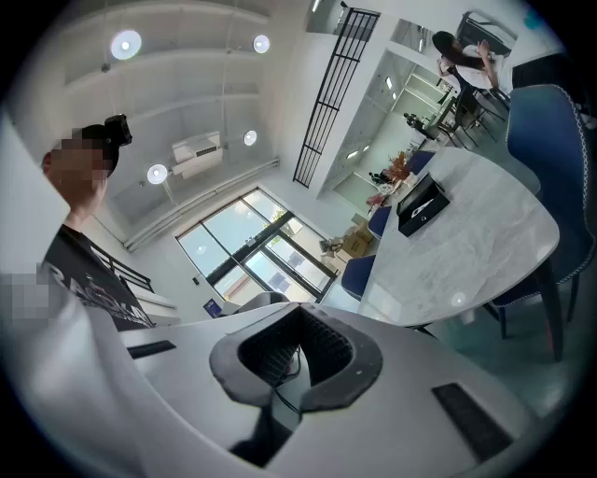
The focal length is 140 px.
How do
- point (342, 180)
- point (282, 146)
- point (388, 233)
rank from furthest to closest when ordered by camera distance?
point (342, 180), point (282, 146), point (388, 233)

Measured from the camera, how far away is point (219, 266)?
11.554 feet

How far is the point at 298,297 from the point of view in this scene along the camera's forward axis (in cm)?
367.7

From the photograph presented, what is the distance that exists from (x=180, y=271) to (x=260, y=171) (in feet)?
14.212

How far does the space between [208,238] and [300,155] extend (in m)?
4.096

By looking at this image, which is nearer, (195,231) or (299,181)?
(195,231)

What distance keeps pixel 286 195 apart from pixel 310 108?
9.554 feet

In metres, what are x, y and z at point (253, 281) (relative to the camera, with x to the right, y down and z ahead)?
(-1.263, 1.224, 3.617)

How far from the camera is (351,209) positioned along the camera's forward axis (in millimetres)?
5260

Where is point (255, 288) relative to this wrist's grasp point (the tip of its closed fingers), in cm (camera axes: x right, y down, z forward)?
(-118.8, 135.2, 343.4)

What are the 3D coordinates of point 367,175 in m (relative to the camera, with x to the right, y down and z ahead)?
(3.123, -2.769, 5.854)

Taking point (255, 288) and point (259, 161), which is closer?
point (255, 288)

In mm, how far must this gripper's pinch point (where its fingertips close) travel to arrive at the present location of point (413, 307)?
357

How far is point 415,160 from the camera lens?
84.6 cm

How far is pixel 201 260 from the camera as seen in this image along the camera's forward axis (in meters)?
3.462

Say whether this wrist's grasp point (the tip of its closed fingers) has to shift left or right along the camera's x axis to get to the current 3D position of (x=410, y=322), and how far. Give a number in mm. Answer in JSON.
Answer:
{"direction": "right", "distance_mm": 265}

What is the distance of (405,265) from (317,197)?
504.9 centimetres

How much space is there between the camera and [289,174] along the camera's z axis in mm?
5458

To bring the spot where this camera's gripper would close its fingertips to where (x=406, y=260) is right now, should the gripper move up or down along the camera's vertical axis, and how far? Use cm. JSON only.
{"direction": "down", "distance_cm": 3.7}

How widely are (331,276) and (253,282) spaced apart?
224.4cm

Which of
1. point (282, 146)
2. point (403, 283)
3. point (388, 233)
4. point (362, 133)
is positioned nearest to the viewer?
point (403, 283)

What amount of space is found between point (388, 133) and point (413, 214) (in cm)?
603.4

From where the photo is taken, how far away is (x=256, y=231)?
14.086ft

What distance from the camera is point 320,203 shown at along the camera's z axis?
16.736ft

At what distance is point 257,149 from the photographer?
16.532 ft

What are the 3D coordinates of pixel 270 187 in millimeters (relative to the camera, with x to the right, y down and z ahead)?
(-1081, -1825, 5047)
